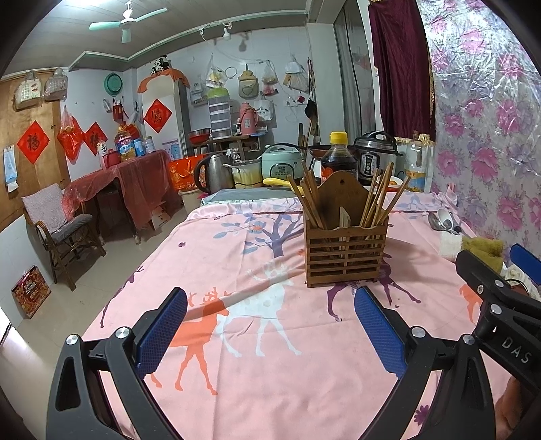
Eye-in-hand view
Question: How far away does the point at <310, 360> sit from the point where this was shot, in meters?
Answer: around 0.245 meters

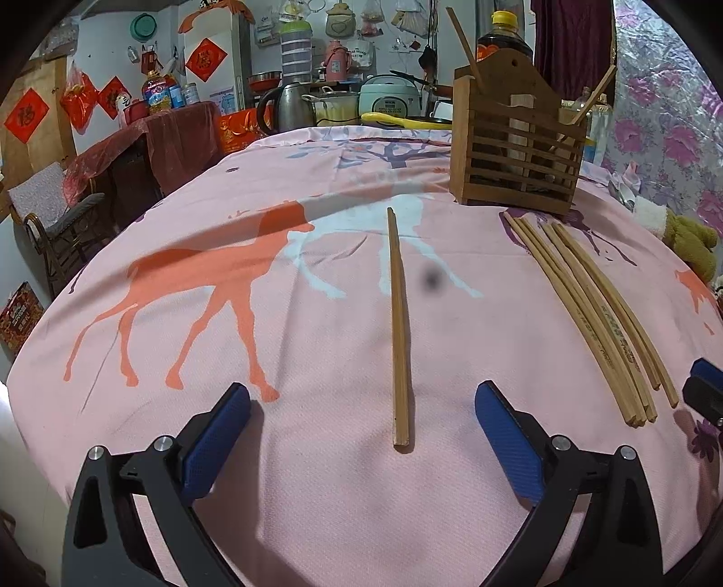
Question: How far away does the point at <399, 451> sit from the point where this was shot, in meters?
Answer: around 0.096 meters

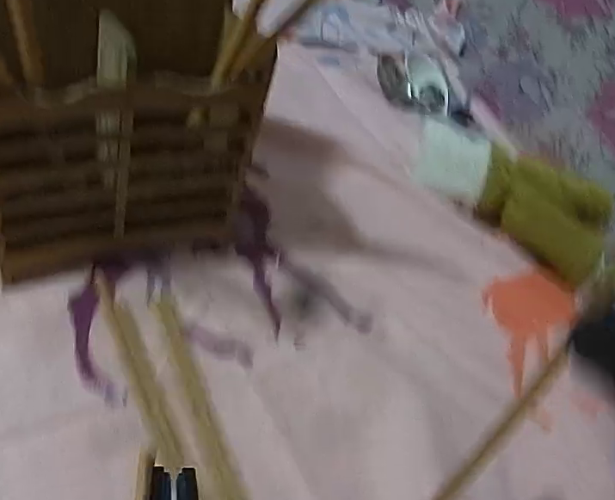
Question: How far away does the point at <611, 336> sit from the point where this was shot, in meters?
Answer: around 0.125 meters

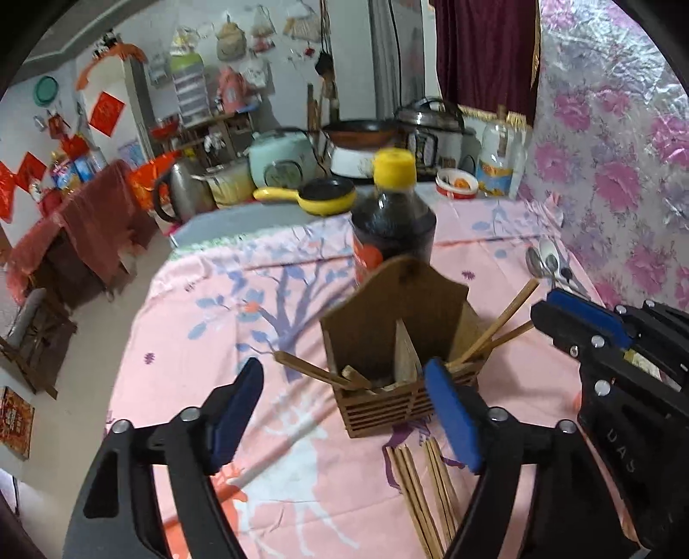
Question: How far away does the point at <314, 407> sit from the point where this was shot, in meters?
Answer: around 0.311 meters

